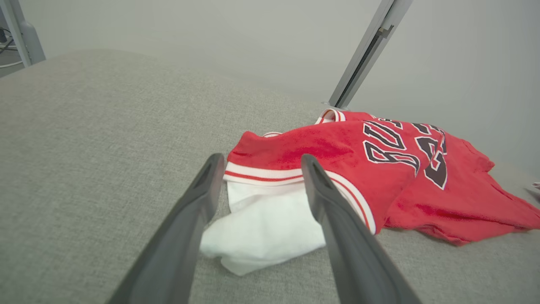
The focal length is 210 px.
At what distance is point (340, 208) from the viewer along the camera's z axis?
7.2cm

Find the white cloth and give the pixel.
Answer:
(262, 227)

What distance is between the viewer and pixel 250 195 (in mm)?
178

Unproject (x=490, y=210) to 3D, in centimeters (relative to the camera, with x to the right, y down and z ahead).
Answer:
(27.3, 8.0, 24.0)

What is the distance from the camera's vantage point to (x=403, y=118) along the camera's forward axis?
0.720 meters

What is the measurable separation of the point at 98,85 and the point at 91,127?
9.2 centimetres

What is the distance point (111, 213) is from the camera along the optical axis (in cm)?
14.5

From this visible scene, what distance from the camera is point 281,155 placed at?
0.198 metres

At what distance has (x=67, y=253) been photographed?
122 mm

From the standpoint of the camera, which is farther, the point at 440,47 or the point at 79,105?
the point at 440,47

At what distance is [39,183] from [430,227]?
1.140 feet

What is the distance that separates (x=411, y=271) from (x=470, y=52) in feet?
2.333

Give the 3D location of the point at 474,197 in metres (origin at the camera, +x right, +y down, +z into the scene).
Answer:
(0.267, 0.067, 0.256)

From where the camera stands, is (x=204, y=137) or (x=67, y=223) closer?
(x=67, y=223)

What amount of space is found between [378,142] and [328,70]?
0.467 meters

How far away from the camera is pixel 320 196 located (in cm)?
7.9

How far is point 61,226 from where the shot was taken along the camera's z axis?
13.1cm

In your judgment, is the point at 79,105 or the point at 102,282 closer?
the point at 102,282
